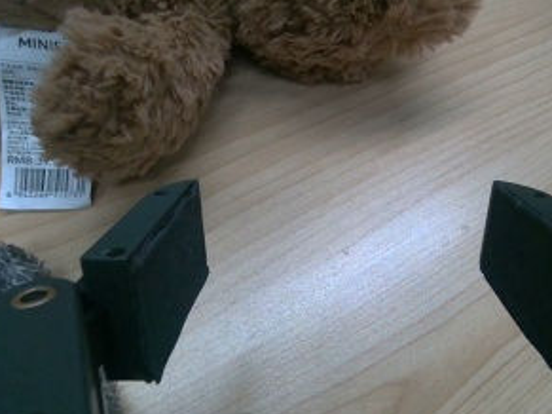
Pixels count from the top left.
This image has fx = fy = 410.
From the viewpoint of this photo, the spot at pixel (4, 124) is 18.1 centimeters away.
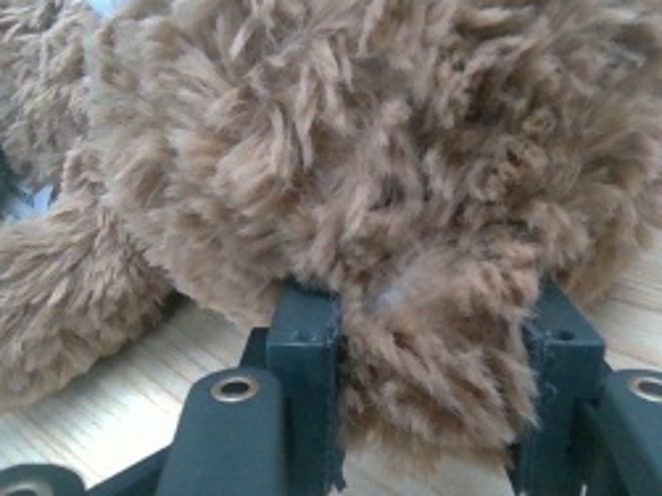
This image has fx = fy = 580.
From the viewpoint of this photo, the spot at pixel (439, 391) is 7.2 centimeters away.
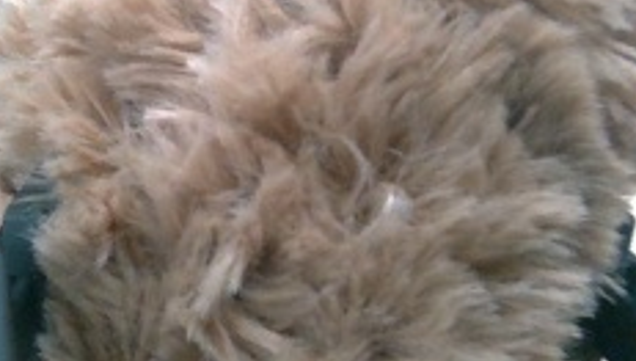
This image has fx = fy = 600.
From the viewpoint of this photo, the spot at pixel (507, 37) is 6.8 centimeters away.
